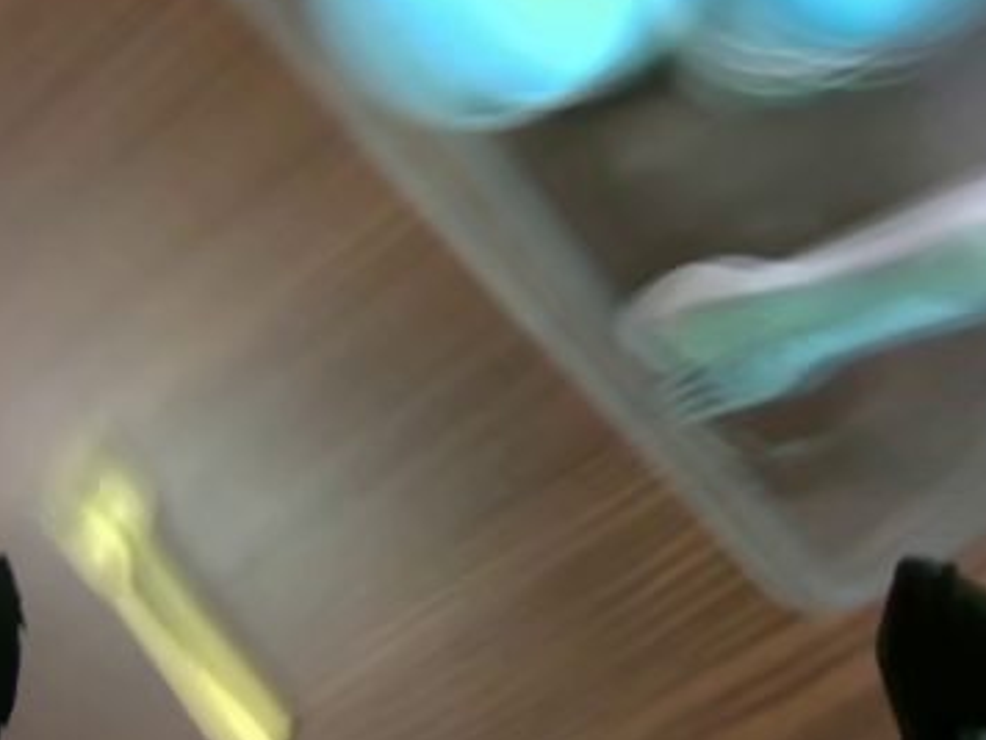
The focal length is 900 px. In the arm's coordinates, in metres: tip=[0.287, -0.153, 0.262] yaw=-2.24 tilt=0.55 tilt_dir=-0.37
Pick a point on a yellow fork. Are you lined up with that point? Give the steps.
Yellow fork: at (164, 613)
Going straight down, the gripper lands at: (574, 410)
Error right in the picture ≈ -0.178 m
Error up in the picture ≈ -0.092 m
Picture right, in the arm's axes = (cos(yaw), sin(yaw)) = (cos(-2.24), sin(-2.24)) = (-0.620, -0.784)
Picture up, in the arm's axes = (-sin(yaw), cos(yaw)) = (0.784, -0.620)
Move = error right × picture right + error up × picture up = -0.178 × (-0.620, -0.784) + (-0.092) × (0.784, -0.620) = (0.038, 0.197) m
Target = tip + move = (0.287, -0.153) + (0.038, 0.197) = (0.325, 0.044) m
Distance to move = √(0.038² + 0.197²) = 0.201 m
Lined up (within 0.02 m)? 0.201 ≥ 0.02, so no
